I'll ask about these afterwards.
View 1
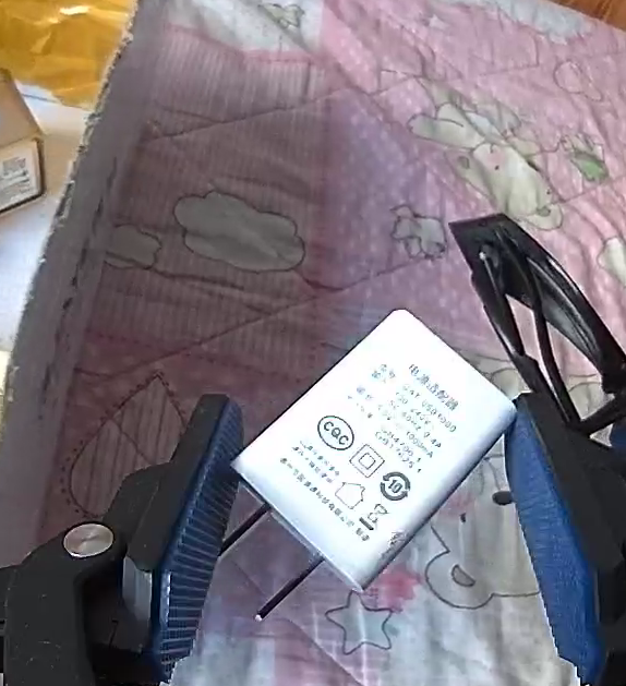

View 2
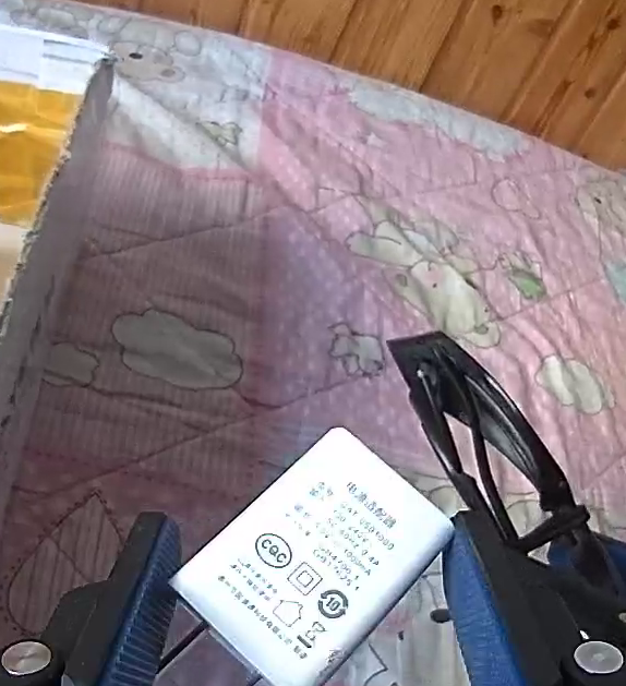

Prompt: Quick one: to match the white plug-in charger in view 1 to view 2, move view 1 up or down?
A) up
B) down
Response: B)

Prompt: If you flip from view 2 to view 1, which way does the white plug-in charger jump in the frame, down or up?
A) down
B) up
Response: B)

